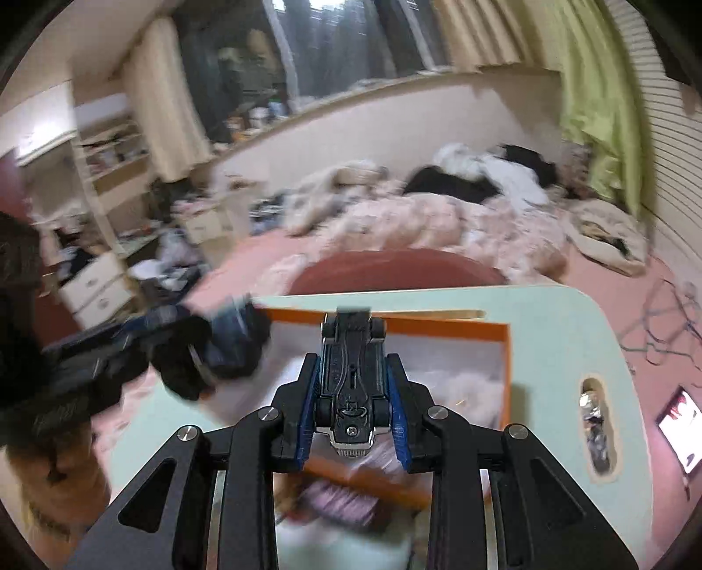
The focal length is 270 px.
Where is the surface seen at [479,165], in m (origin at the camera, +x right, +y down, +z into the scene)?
(0.493, -0.486, 0.853)

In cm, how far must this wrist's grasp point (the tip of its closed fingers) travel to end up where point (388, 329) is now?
9.8

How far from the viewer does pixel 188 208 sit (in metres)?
1.453

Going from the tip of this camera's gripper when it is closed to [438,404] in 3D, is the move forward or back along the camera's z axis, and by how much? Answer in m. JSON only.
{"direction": "forward", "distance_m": 0.045}

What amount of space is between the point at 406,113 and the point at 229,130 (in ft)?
3.964

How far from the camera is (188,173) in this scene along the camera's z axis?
1580mm

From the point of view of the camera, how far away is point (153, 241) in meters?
1.557

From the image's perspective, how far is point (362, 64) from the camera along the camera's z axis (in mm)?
982

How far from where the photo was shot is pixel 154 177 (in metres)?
1.705

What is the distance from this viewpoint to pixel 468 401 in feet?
0.550

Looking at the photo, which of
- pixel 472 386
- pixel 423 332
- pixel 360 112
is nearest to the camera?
pixel 472 386

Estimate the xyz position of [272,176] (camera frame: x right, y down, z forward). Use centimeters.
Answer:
(-46.6, -71.4, 148.9)

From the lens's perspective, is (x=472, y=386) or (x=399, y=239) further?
(x=399, y=239)

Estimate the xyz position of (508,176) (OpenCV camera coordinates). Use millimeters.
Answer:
(574, -426, 786)

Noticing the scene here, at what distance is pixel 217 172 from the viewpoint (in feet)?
5.296

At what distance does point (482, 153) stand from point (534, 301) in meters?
0.981

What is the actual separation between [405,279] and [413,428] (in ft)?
1.033

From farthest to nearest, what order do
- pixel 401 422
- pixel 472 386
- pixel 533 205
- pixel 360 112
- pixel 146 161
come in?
pixel 146 161 > pixel 360 112 > pixel 533 205 > pixel 472 386 > pixel 401 422

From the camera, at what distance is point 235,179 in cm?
141.7

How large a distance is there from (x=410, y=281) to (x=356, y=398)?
11.51 inches

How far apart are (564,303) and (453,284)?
0.506 feet

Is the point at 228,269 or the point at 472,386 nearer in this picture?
the point at 472,386

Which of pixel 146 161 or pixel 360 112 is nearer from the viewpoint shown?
pixel 360 112

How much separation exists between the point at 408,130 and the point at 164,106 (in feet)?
5.647

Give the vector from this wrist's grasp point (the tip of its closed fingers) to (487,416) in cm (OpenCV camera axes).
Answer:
(9.2, 4.6, 2.2)

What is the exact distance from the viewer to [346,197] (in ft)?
3.863

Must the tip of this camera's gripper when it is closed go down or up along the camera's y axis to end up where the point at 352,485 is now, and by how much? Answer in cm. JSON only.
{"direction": "down", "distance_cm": 7.4}
